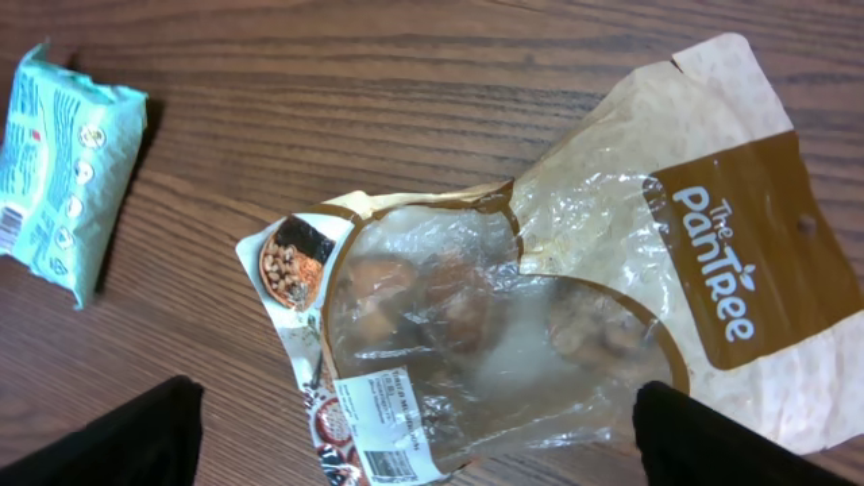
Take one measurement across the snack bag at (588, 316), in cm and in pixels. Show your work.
Real size ≈ 21.9 cm
Edge pixels: (311, 429), (824, 221)
Size in pixels = sqrt((824 - 311)^2 + (429 - 221)^2) = 554 px
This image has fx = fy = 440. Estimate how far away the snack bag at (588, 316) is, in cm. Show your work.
Distance = focal length * real size / size in pixels = 440 * 21.9 / 554 = 17.4 cm
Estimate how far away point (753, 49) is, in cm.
17.1
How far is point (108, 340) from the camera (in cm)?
25.5
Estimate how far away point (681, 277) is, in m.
0.145
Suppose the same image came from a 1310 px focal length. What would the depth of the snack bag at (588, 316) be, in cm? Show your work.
Distance = focal length * real size / size in pixels = 1310 * 21.9 / 554 = 51.8 cm
